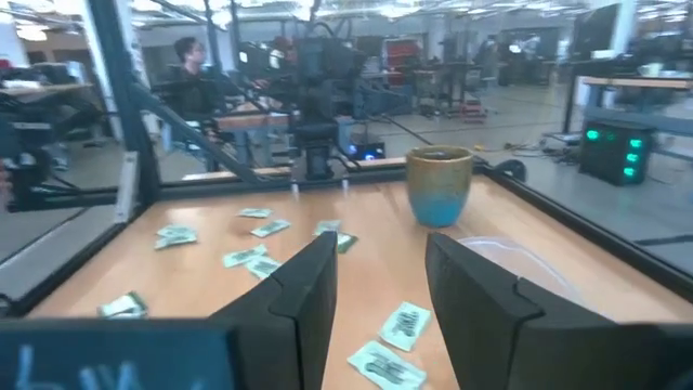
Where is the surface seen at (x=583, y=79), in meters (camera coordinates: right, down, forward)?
(2.545, -1.244, 3.749)

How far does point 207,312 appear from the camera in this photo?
14.94 inches

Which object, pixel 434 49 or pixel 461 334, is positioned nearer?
pixel 461 334

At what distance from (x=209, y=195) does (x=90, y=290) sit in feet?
1.15

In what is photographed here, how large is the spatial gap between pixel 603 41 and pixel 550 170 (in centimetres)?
143.2

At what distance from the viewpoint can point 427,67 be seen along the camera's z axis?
4.11 metres

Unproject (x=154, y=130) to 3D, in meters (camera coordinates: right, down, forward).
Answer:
(-0.403, -0.135, 0.732)

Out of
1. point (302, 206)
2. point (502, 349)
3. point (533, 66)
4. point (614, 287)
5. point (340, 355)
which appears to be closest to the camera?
point (502, 349)

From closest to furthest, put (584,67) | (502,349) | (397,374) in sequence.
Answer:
1. (502,349)
2. (397,374)
3. (584,67)

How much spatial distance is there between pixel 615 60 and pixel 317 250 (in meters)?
4.63

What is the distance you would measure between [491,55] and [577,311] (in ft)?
15.45

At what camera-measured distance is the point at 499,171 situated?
0.74m

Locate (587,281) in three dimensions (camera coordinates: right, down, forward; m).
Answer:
(0.275, 0.098, 0.399)

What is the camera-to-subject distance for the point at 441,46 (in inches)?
159.74

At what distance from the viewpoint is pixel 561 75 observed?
4007 mm

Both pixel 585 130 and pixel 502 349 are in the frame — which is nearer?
pixel 502 349

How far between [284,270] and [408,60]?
432.4 centimetres

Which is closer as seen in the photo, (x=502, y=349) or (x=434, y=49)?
(x=502, y=349)

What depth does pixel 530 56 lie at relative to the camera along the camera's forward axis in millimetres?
4109

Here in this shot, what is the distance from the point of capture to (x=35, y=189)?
28.40 inches

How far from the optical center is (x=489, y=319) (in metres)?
0.07

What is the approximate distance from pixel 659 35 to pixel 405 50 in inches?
94.88

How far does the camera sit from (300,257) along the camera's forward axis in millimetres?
85
